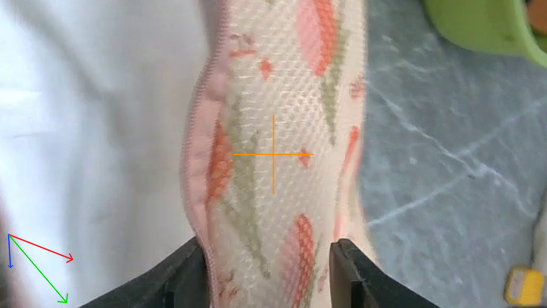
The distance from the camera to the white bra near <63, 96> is 19.2 cm.
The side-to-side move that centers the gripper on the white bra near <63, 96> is 8.9 cm to the left.
